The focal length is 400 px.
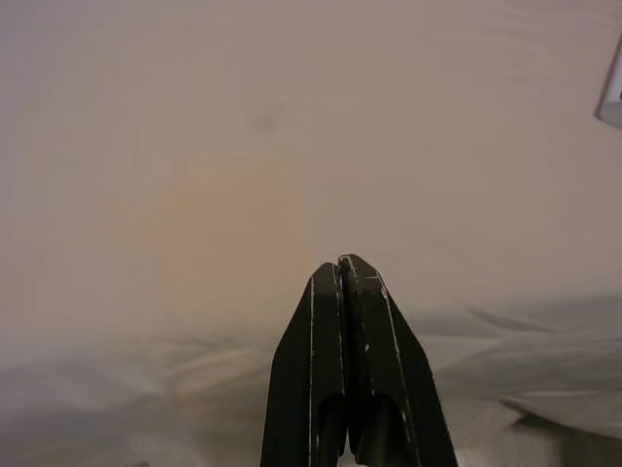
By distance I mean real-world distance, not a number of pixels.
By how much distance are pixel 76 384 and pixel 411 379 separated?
221mm

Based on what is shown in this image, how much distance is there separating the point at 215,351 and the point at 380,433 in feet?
0.535

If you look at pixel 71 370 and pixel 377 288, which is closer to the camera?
pixel 377 288

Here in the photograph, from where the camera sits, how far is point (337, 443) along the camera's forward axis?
0.069 metres

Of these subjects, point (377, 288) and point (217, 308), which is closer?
point (377, 288)

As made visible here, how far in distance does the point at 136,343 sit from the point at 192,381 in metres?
0.037

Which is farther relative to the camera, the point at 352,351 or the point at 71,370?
the point at 71,370

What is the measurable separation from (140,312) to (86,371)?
0.147 feet

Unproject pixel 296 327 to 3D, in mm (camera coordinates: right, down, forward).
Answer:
(-4, 19, 81)

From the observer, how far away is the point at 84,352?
21.6 cm

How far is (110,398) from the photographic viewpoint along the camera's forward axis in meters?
0.227

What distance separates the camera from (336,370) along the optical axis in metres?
0.070

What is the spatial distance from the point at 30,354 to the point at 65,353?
1.9 cm

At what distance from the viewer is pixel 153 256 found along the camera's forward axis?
23.1 cm

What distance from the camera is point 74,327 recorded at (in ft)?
0.712

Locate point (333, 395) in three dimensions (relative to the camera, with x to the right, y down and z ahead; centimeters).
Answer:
(0.3, 2.7, 6.6)

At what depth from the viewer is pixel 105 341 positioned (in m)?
0.215

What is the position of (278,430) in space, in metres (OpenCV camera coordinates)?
(-0.006, 0.031, 0.063)

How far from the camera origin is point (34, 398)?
223mm

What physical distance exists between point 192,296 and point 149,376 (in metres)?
0.052

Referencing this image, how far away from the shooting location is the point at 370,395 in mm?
67
